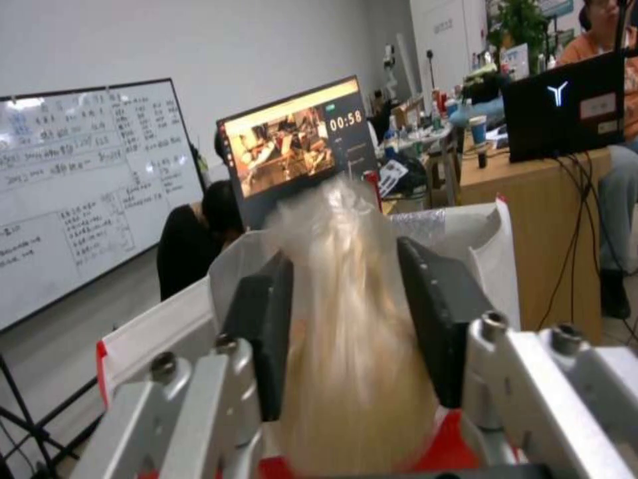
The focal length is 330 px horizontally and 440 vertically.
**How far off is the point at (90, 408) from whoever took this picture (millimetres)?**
2211 mm, roughly.

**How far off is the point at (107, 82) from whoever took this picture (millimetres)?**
2397 mm, roughly.

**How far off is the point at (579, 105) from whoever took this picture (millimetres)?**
1139 mm, roughly.

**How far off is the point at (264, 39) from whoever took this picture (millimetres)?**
3849 mm, roughly.

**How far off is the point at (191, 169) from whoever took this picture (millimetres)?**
2842 mm, roughly.

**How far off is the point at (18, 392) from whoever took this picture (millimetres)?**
1773 mm, roughly.

